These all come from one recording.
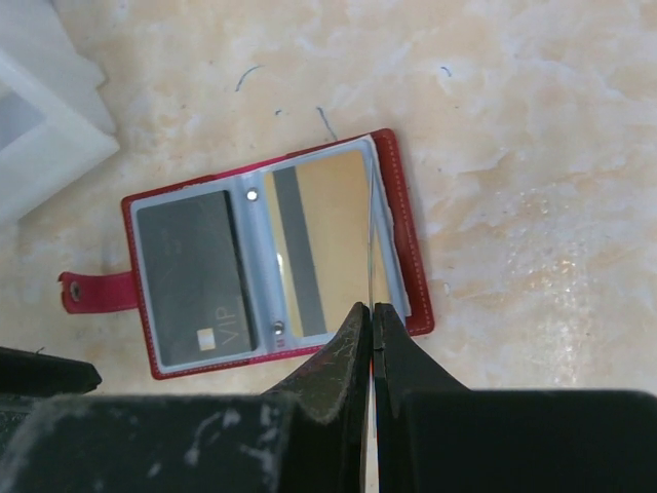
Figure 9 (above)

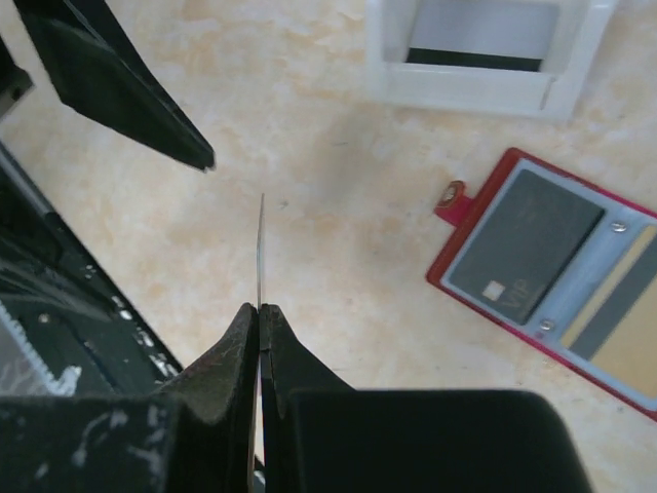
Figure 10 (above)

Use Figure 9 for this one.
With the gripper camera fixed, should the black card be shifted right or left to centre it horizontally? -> right
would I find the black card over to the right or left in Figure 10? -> right
